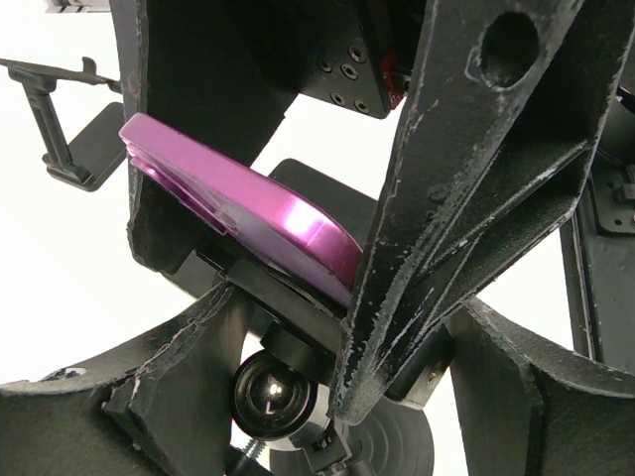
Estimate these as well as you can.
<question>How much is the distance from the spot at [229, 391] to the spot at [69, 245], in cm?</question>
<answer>37.9 centimetres.</answer>
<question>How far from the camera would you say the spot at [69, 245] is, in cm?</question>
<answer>43.2 centimetres.</answer>
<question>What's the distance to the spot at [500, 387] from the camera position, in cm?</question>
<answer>8.6 centimetres.</answer>
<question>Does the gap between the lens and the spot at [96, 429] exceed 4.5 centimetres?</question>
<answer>Yes.</answer>
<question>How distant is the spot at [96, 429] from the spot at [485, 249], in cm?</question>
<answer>8.8 centimetres.</answer>
